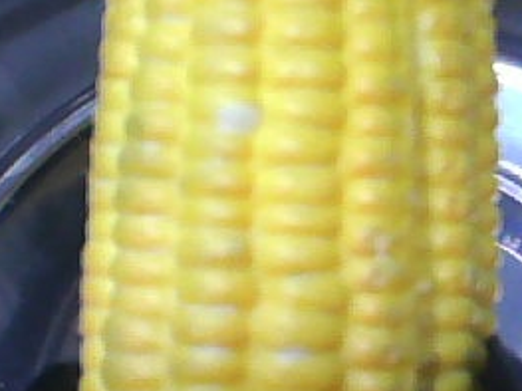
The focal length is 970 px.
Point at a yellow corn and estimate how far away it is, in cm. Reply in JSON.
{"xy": [292, 257], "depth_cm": 8.9}
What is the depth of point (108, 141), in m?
0.098
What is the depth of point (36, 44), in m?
0.197
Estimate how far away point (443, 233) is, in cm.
9.7
